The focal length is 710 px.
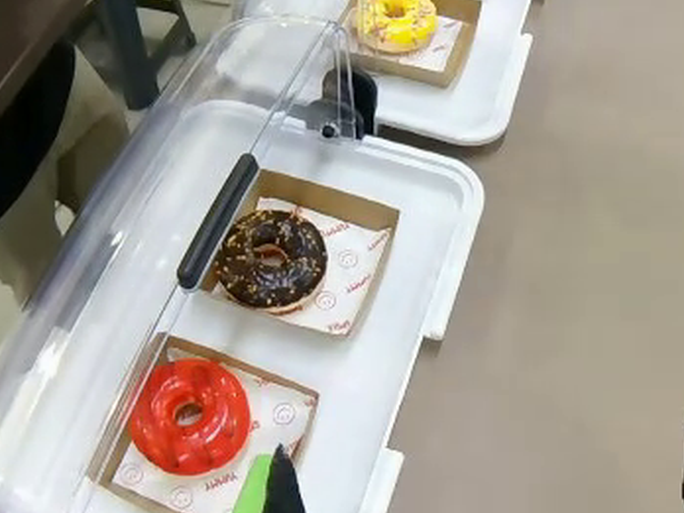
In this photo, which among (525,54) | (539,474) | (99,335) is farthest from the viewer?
(525,54)

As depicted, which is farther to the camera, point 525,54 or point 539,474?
point 525,54

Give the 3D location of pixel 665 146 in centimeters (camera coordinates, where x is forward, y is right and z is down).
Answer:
(69.5, 34.1, -11.7)

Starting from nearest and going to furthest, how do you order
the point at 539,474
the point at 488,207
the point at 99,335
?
1. the point at 539,474
2. the point at 99,335
3. the point at 488,207

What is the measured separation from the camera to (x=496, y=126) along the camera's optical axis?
2.202ft

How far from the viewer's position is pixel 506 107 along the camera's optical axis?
2.243 feet

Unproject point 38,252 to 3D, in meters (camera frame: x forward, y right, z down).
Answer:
(1.012, -0.460, -0.004)

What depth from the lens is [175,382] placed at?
0.527 meters

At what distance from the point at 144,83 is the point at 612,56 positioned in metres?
1.448

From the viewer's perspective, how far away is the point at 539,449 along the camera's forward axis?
53.6cm

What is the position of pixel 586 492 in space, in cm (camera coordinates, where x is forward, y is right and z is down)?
(51.6, 18.8, 18.7)

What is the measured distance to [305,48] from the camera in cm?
51.7

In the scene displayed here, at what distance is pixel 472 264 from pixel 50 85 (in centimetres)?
60.8

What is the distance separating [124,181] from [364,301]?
230 millimetres

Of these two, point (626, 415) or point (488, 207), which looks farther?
point (488, 207)

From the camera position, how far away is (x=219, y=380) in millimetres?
531

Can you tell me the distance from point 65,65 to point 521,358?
2.348ft

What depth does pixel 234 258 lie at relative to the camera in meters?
0.586

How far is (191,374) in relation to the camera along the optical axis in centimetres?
53.1

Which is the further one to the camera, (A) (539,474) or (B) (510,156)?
(B) (510,156)

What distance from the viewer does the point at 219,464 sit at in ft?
1.660

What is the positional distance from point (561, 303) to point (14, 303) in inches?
55.35

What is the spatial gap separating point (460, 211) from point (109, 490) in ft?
1.248
